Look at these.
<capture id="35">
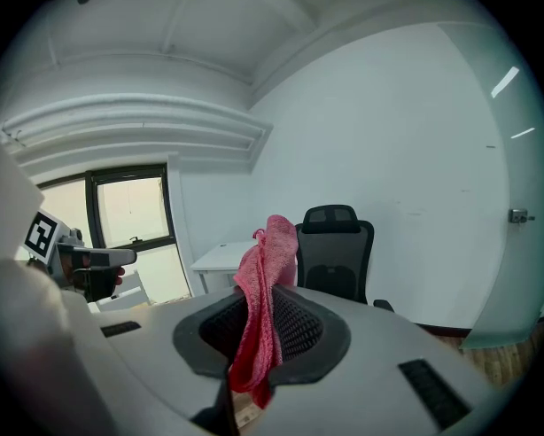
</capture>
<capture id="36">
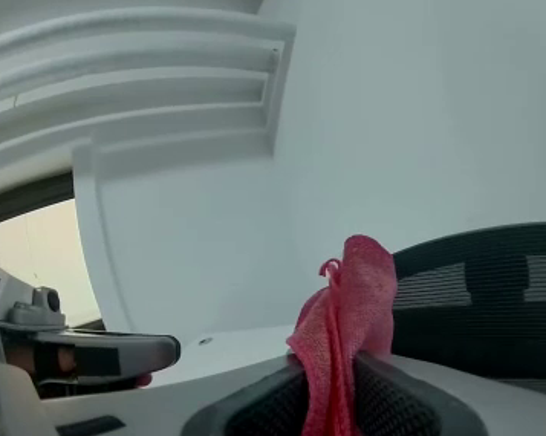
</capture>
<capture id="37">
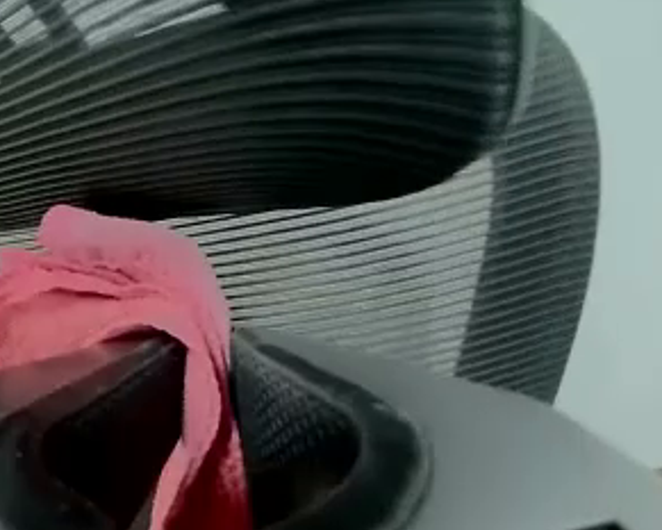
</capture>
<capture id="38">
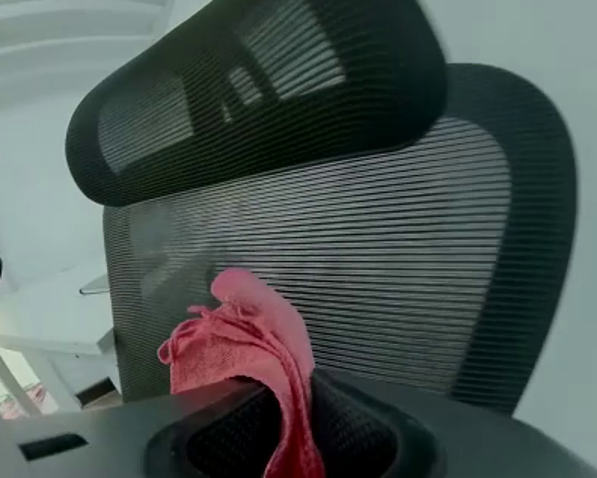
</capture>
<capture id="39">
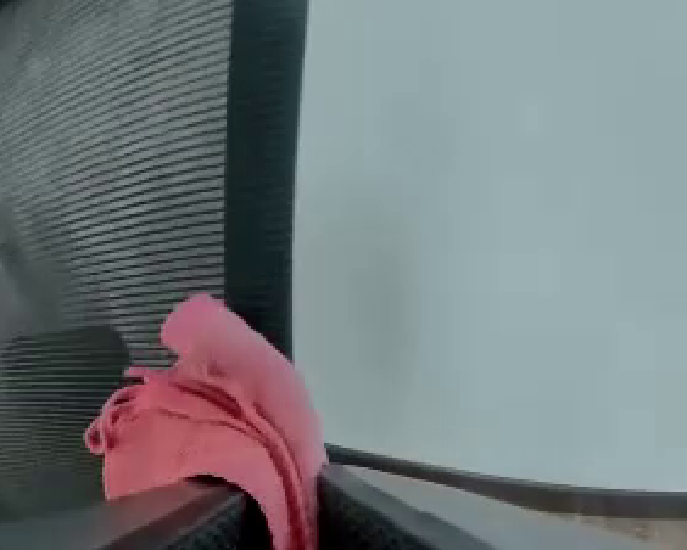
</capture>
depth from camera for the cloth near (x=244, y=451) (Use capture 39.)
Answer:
About 9.8cm
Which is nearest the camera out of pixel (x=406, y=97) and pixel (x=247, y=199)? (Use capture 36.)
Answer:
Pixel (x=406, y=97)
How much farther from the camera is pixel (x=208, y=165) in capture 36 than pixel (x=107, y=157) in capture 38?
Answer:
105.0cm
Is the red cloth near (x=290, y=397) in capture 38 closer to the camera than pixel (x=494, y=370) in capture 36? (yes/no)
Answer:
Yes
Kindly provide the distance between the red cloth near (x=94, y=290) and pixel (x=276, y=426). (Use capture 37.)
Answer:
About 6.5cm
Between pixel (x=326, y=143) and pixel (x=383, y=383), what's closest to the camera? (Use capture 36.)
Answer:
Pixel (x=383, y=383)
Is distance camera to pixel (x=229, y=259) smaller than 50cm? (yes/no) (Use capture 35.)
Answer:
No
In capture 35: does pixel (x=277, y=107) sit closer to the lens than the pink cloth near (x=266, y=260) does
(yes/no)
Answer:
No
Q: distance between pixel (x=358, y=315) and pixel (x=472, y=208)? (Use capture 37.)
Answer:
About 5.8cm
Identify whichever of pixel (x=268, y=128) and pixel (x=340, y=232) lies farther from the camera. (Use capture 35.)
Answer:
Pixel (x=268, y=128)
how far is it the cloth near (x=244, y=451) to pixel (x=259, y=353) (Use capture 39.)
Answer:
About 3.2cm
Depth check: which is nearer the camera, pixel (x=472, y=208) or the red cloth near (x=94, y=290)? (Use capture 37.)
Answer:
The red cloth near (x=94, y=290)
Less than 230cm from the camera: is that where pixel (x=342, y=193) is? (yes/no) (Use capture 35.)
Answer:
Yes
